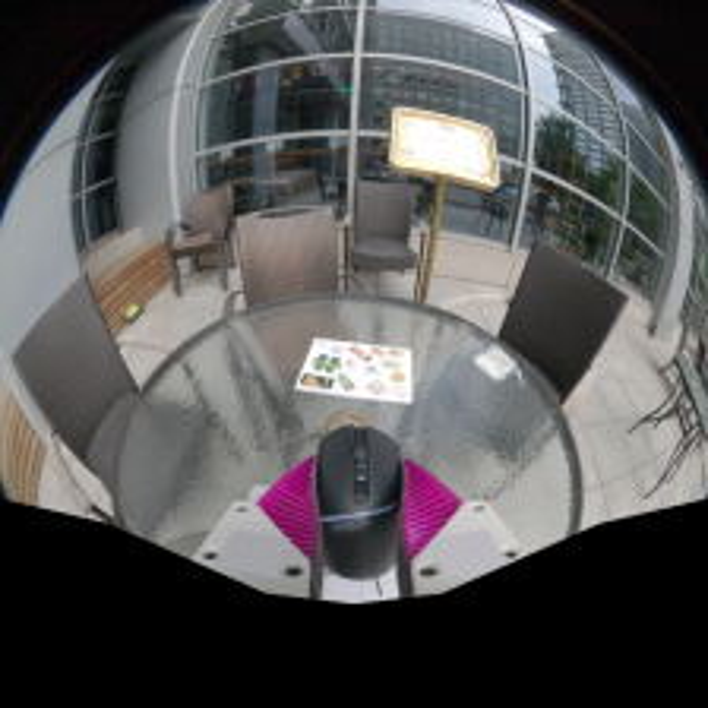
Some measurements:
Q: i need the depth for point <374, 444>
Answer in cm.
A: Approx. 13.9 cm
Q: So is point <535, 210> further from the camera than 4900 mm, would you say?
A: No
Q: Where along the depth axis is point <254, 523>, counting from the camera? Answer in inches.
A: Approx. 3.3 in
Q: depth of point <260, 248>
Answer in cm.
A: Approx. 121.6 cm
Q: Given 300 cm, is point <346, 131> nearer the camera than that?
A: Yes
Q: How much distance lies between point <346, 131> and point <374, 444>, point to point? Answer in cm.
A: Approx. 278.1 cm
